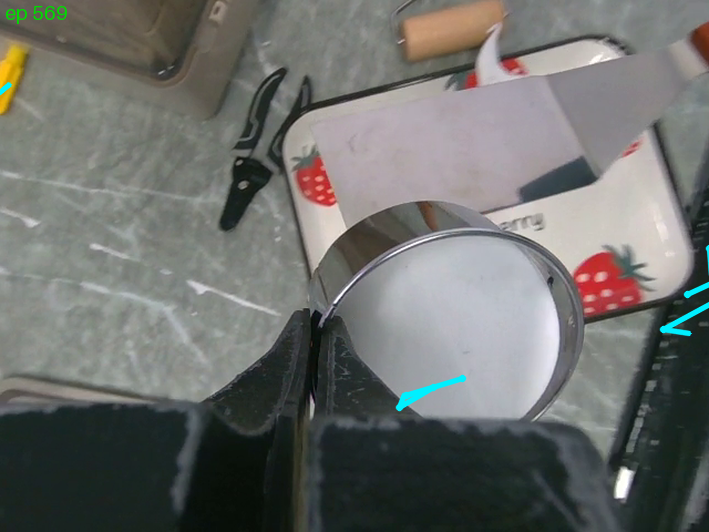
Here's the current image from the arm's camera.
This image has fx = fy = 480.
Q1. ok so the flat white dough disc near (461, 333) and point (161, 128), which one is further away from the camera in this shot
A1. point (161, 128)

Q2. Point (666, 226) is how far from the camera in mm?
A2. approximately 455 mm

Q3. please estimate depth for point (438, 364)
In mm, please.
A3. approximately 149 mm

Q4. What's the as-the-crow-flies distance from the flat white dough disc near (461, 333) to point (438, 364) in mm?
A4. approximately 12 mm

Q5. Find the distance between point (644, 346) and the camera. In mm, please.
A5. approximately 449 mm

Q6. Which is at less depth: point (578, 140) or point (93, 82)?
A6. point (578, 140)

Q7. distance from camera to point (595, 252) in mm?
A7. approximately 456 mm

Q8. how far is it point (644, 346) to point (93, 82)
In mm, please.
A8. approximately 606 mm

